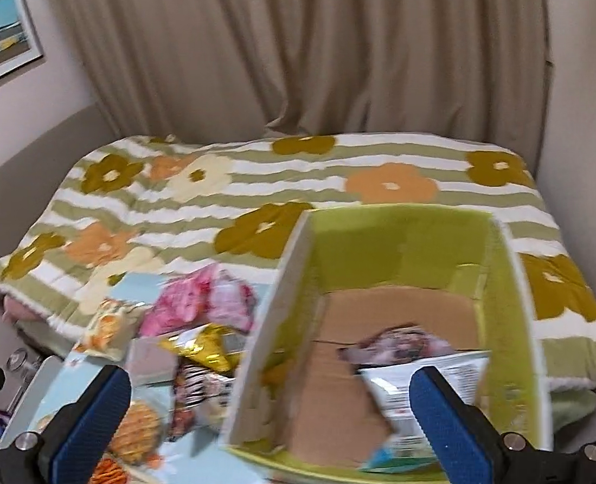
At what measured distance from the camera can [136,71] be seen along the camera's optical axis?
4.728 feet

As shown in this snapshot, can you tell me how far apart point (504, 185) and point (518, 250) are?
1.047 ft

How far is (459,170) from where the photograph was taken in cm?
101.2

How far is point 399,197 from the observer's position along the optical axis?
0.945m

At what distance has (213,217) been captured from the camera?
1030 mm

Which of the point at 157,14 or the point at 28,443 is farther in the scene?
the point at 157,14

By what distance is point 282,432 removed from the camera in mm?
310

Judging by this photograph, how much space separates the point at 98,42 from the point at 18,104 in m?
0.534

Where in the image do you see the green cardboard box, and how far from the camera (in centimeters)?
(511, 317), 28.4 centimeters

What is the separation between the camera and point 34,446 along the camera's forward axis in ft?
0.166

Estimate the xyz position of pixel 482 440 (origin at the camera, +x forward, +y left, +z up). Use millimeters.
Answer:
(64, -49, -49)

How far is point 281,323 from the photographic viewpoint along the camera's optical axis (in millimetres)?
335

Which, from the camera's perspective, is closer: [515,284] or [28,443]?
[28,443]

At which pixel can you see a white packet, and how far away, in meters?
(401,388), 0.239 meters

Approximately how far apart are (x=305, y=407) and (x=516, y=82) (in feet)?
4.492

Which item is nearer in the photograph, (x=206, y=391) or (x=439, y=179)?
(x=206, y=391)

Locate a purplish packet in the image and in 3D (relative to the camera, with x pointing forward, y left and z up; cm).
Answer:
(397, 344), at (29.1, -9.5, -9.4)

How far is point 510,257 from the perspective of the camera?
304mm

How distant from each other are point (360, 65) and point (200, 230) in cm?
94.9

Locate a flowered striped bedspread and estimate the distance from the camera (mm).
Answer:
[213, 197], 1128 mm

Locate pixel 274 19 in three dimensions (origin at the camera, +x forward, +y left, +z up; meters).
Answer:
(1.081, 0.070, 0.870)
